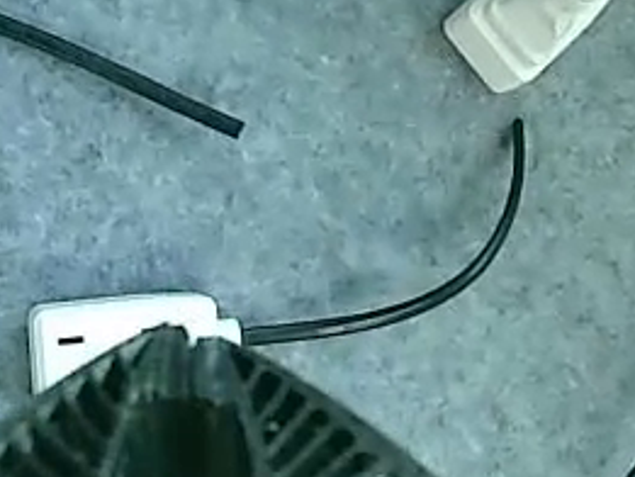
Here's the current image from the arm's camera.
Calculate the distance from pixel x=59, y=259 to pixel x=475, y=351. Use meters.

0.141 meters

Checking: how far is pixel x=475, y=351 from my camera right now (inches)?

14.5 inches

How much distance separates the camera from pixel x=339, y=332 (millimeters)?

340 millimeters

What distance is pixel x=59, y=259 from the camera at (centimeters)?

31.9 centimeters

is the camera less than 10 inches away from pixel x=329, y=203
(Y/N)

N

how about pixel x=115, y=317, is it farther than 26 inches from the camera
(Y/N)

N

